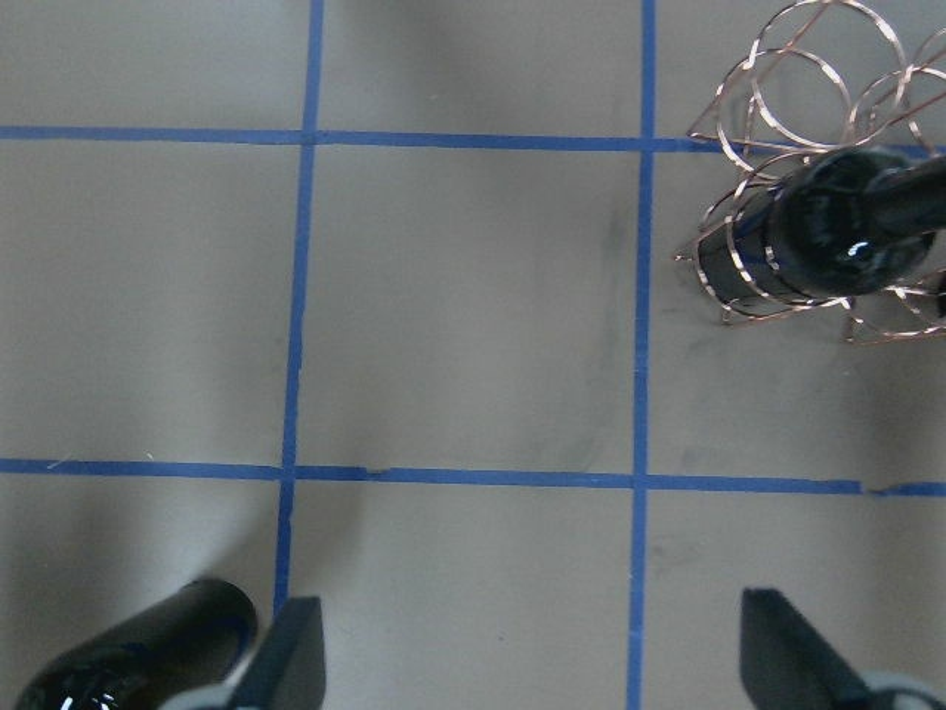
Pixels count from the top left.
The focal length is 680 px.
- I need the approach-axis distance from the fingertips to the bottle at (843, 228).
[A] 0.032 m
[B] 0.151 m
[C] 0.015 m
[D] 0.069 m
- B
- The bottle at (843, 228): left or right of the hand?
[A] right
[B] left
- A
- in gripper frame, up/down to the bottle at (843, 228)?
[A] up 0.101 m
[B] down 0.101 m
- A
